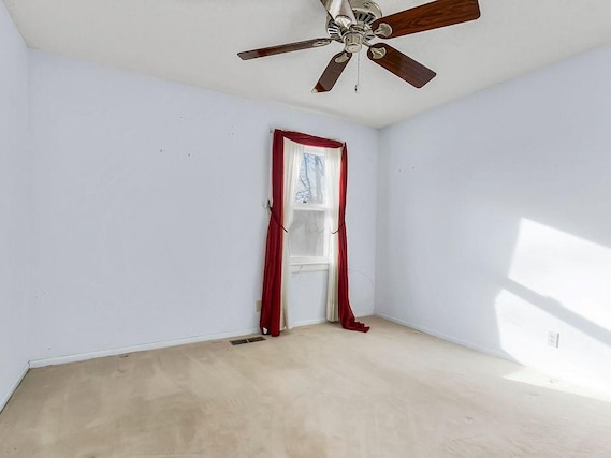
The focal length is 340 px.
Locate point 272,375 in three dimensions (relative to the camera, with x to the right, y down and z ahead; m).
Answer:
(-0.24, 1.07, 2.49)

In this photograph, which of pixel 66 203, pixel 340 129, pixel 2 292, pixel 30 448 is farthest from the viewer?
pixel 340 129

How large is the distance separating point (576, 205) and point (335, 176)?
2.22 m

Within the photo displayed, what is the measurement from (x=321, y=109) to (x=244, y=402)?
2.83 m

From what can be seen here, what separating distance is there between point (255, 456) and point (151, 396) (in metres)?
0.93

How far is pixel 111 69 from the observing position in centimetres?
282

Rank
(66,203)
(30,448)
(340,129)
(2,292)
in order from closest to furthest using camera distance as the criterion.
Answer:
(30,448) < (2,292) < (66,203) < (340,129)

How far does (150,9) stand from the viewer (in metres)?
2.08

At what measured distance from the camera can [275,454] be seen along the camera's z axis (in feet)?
5.34

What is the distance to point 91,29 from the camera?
2.31 metres

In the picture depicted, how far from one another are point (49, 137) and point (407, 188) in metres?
3.30

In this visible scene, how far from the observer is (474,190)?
310cm

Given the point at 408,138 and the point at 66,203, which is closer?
the point at 66,203

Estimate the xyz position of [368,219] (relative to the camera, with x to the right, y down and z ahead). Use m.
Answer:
(0.79, -0.12, 4.21)

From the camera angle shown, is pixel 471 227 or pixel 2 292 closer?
pixel 2 292

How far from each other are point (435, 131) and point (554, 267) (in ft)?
5.68

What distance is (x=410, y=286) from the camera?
12.3ft

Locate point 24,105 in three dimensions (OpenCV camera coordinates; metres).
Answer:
(-1.95, -0.86, 2.45)

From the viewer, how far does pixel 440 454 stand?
161 centimetres

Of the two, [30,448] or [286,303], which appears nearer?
[30,448]

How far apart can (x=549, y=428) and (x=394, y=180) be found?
9.04 ft

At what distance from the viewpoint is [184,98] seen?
310 centimetres

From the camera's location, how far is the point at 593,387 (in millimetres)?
2275
